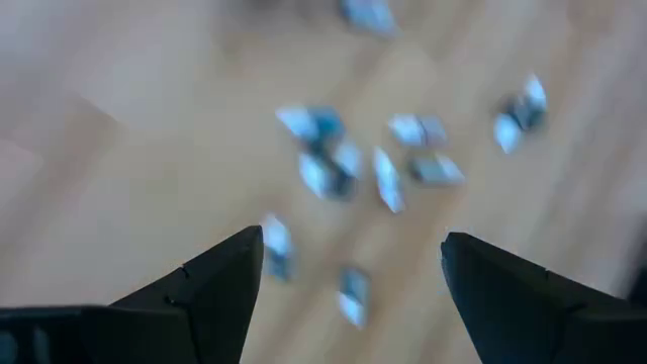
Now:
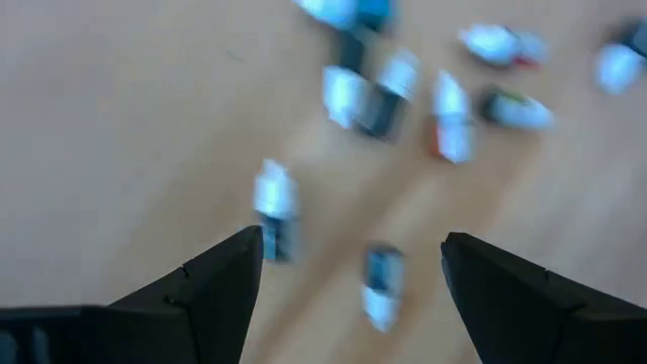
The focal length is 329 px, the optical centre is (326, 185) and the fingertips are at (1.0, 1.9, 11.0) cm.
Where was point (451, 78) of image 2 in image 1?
[384, 153]
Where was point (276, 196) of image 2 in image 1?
[276, 238]
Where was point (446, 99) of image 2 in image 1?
[382, 167]
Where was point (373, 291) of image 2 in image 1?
[346, 300]
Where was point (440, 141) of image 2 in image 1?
[383, 197]
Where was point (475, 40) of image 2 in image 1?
[394, 129]
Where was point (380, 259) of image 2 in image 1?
[349, 277]
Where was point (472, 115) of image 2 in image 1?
[403, 177]
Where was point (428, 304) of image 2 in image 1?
[391, 310]
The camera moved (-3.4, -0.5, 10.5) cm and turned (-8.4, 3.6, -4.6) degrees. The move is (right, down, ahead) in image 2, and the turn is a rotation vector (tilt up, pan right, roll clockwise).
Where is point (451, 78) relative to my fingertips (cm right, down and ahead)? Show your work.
Same point in image 1: (384, 153)
Lens distortion: small
With the camera's turn undone = (384, 153) rotated by (8.4, -3.6, 4.6) degrees = (368, 108)
Parallax in x = 368 - 451 = -83 px
Pixels from centre = 368 - 326 = 42 px
Depth = (focal length * move right - pixels from centre * move ahead) / parallax = (329 * (-3.4) - 42 * 10.5) / (-83) = (-1118.6 - 441) / (-83) = -1559.6 / (-83) = 18.8 cm
Right of the camera = (x - centre x) * depth / focal length = (451 - 326) * 18.8 / 329 = 7.1 cm
Down from the camera = (y - centre y) * depth / focal length = (78 - 185) * 18.8 / 329 = -6.1 cm
Offset = (right, down, depth) - fingertips = (7.1, -6.1, 18.8) - (1.0, 1.9, 11.0) = (6.1, -8.0, 7.8) cm
Is that point where the fingertips would close? no
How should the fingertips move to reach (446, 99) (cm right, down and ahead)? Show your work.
Same point in image 1: (382, 167)
Lens distortion: small
With the camera's turn undone = (382, 167) rotated by (8.4, -3.6, 4.6) degrees = (365, 122)
Parallax in x = 365 - 446 = -81 px
Pixels from centre = 365 - 326 = 39 px
Depth = (focal length * move right - pixels from centre * move ahead) / parallax = (329 * (-3.4) - 39 * 10.5) / (-81) = (-1118.6 - 409.5) / (-81) = -1528.1 / (-81) = 18.9 cm
Right of the camera = (x - centre x) * depth / focal length = (446 - 326) * 18.9 / 329 = 6.9 cm
Down from the camera = (y - centre y) * depth / focal length = (99 - 185) * 18.9 / 329 = -4.9 cm
Offset = (right, down, depth) - fingertips = (6.9, -4.9, 18.9) - (1.0, 1.9, 11.0) = (5.9, -6.8, 7.9) cm
Is that point where the fingertips would close? no
